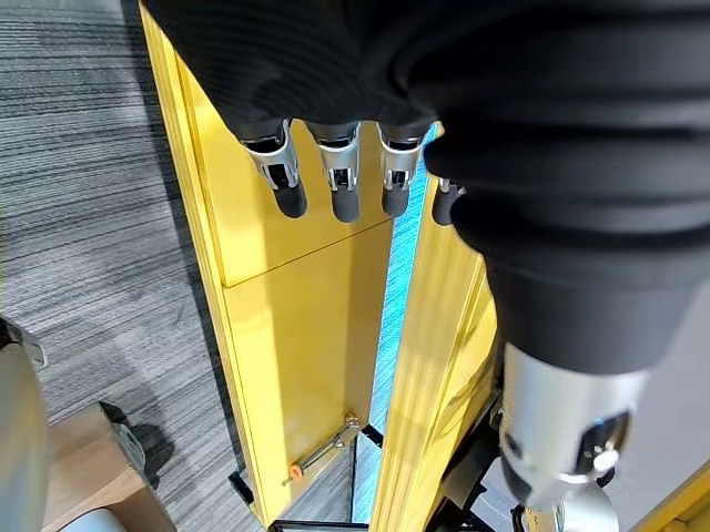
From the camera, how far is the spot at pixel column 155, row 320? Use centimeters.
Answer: Roughly 66.2 centimeters.
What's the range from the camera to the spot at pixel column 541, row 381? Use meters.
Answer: Close to 0.073 meters.
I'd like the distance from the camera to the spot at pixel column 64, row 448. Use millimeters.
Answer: Maybe 574 millimeters.
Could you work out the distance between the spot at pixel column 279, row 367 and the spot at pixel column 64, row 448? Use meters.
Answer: It comes to 0.362 meters.
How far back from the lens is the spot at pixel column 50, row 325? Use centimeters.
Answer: About 54.2 centimeters from the camera.
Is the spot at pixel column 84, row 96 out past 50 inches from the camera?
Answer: No.
